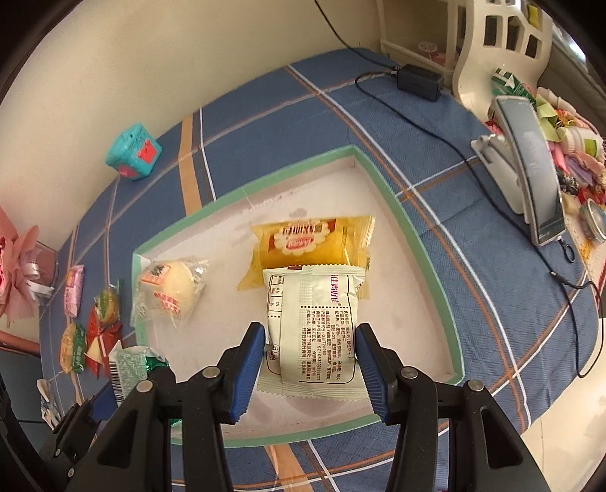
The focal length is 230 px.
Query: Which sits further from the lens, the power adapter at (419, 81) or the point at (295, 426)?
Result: power adapter at (419, 81)
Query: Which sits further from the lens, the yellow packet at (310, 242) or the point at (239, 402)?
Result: yellow packet at (310, 242)
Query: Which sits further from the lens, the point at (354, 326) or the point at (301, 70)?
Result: point at (301, 70)
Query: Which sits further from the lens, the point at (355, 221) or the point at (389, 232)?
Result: point at (389, 232)
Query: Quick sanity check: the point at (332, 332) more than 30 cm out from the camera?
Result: No
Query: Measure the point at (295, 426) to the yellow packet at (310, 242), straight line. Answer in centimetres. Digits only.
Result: 15.6
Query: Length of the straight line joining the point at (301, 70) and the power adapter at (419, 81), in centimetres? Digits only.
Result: 22.4
